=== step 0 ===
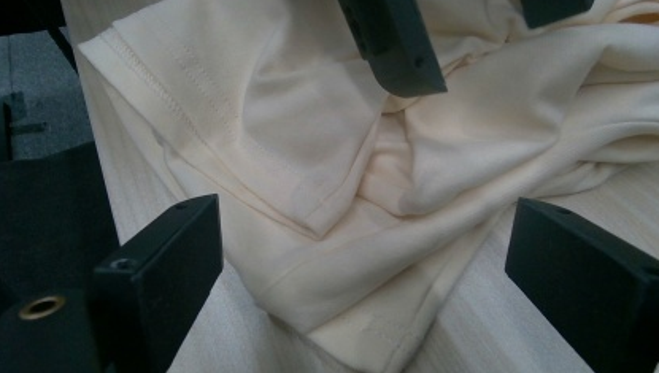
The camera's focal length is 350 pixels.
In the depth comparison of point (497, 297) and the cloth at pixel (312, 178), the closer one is point (497, 297).
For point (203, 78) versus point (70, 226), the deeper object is point (70, 226).
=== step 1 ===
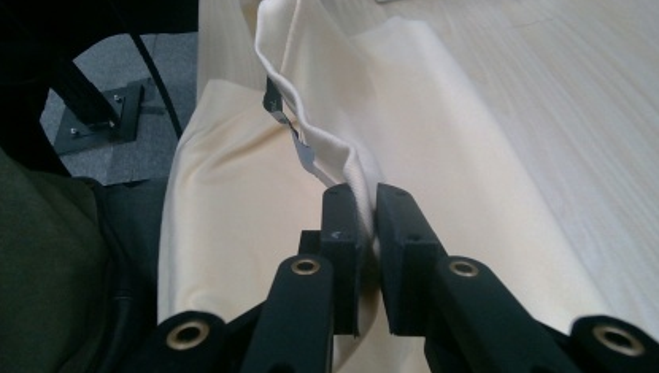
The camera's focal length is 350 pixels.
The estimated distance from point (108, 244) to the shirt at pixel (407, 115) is 13.9 inches.
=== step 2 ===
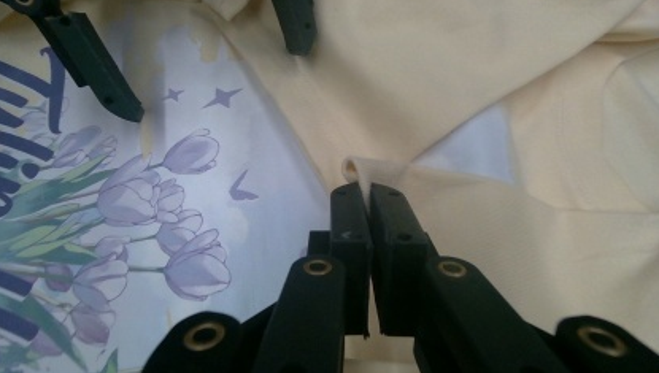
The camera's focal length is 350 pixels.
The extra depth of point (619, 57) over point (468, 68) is 1.2 inches.
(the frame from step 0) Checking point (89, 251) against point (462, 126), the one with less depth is point (462, 126).
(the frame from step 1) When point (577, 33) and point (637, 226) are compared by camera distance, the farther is point (577, 33).
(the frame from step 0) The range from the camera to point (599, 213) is 5.5 inches.
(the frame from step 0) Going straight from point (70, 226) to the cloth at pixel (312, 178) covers 11.0 inches.
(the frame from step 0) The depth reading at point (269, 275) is 4.8 inches.
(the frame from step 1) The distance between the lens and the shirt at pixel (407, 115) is 11.1 inches.
